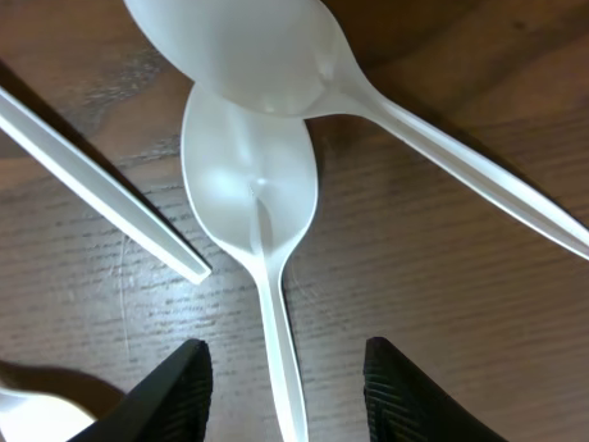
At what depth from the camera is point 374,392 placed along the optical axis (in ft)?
0.30

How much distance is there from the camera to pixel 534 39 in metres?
0.12

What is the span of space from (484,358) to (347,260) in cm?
7.2

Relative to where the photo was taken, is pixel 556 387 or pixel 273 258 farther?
pixel 556 387

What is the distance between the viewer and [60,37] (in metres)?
0.11

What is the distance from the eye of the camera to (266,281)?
0.469ft

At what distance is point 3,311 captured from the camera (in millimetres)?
141

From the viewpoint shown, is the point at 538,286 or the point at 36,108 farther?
the point at 538,286

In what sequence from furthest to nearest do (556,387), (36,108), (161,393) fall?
(556,387)
(36,108)
(161,393)

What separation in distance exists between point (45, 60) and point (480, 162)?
0.13 metres

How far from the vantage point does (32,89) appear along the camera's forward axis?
113 mm

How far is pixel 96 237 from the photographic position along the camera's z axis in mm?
133

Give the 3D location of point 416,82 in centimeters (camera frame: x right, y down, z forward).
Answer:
(3.5, -4.0, 12.0)

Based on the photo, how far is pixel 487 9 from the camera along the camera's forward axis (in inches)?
4.47

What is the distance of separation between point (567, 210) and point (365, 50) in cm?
8.7

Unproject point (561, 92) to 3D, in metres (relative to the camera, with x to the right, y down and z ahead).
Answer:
(0.079, -0.038, 0.124)

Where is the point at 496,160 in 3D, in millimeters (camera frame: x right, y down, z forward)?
(63, -19, 132)

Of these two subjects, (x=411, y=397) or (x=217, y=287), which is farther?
(x=217, y=287)

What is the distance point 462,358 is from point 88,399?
0.15 m

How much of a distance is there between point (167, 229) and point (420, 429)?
0.10m

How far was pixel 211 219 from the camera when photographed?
0.13 metres

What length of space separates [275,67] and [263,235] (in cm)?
5.2

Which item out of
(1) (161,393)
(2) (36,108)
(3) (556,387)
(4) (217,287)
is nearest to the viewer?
(1) (161,393)
